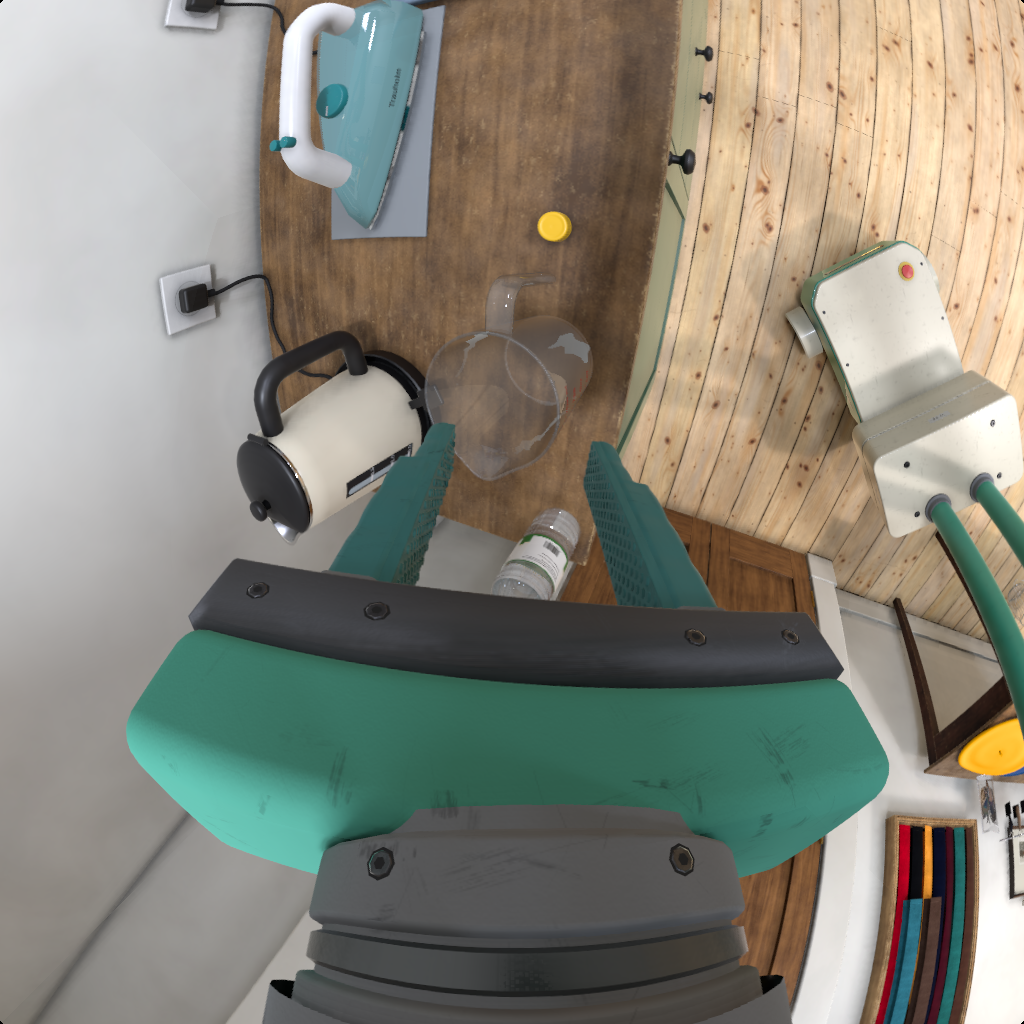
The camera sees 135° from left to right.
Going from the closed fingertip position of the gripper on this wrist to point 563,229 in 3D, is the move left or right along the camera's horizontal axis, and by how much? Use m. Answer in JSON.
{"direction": "right", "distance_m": 0.044}

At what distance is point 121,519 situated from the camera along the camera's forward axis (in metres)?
0.44

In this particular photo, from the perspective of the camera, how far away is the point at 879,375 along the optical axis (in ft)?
2.52

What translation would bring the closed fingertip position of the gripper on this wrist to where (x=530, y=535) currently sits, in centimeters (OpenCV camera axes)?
(1.7, 5.4, 29.6)

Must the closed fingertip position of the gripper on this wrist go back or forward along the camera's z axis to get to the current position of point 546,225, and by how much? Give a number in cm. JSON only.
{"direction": "forward", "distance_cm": 14.6}

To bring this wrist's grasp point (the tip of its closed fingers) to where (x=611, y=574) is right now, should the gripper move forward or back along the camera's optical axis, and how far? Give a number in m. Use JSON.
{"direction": "back", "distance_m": 0.061}

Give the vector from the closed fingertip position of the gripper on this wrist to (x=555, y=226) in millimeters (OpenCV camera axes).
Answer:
(37, -243, 143)

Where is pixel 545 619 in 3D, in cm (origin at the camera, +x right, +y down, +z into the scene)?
(0.6, 1.9, 7.6)

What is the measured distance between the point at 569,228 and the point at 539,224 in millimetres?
29

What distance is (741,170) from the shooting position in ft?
2.62

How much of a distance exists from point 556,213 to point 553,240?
0.03 meters

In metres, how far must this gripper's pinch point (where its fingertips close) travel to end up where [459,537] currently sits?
1.25

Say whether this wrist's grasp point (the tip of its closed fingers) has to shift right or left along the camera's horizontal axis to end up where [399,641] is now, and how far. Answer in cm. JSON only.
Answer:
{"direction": "left", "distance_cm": 2.3}

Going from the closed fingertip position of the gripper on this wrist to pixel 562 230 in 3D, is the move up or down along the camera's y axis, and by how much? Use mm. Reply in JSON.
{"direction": "up", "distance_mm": 238}

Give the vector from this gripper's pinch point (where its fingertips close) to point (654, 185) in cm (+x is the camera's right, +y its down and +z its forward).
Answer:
(12.5, -26.9, 9.5)

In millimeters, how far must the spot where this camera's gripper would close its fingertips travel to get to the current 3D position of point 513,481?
347

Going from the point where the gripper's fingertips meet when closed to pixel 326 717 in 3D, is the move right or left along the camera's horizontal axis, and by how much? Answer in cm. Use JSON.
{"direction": "left", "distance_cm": 3.0}

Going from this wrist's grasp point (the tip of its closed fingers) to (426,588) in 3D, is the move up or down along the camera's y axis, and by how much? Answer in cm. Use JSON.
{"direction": "down", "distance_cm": 4.2}

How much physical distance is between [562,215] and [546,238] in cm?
2.8

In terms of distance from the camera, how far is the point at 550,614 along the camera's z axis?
7.7cm
